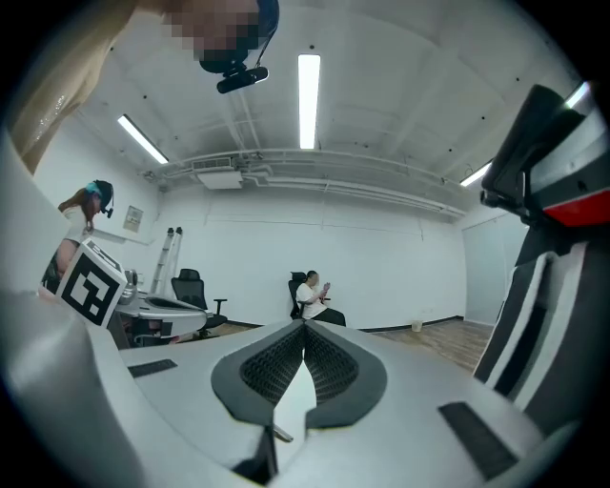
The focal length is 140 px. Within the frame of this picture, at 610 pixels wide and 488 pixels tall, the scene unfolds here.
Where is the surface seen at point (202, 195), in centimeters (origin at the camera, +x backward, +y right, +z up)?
(-284.3, -241.6, 121.3)

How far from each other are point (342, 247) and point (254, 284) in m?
1.766

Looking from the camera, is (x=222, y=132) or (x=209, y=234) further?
(x=209, y=234)

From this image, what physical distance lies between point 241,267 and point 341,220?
6.994 ft

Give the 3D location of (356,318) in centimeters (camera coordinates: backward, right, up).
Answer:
(-243.7, 94.0, -131.6)

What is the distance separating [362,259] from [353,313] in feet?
3.336

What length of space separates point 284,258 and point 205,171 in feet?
7.474

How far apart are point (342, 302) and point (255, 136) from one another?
3262 mm

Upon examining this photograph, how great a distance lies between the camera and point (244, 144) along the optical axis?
2.144 metres

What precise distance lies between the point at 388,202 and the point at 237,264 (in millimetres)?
3459

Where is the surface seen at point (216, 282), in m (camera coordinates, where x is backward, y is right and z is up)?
(-2.467, -1.705, -0.666)

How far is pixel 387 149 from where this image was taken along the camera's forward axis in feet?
7.615

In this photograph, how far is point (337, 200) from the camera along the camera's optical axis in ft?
9.525

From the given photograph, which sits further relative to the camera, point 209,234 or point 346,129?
point 209,234

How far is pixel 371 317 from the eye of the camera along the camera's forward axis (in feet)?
8.013

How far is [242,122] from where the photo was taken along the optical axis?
5.971 ft

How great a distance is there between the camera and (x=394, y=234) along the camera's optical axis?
278.7cm

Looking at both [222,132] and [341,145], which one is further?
[341,145]

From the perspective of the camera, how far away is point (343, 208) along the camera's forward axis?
113.01 inches

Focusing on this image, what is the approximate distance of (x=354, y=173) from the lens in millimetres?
2844

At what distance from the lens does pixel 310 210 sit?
111.44 inches
